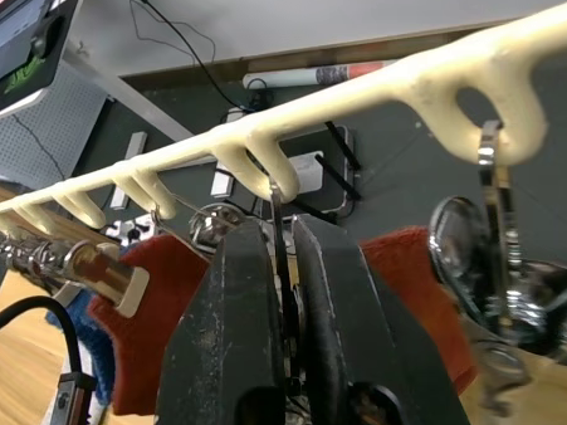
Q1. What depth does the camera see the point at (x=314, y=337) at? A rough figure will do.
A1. 3 inches.

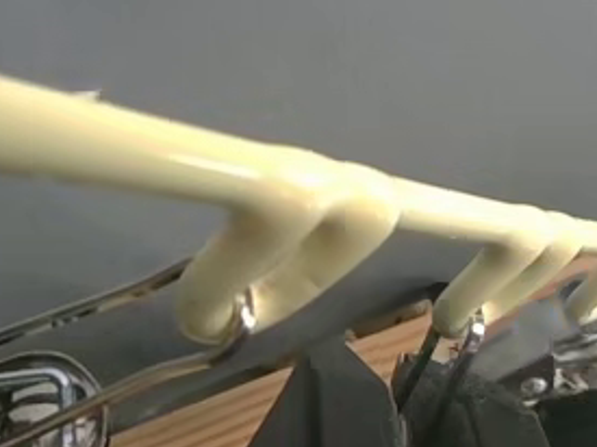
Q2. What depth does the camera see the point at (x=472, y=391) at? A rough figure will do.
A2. 3 inches.

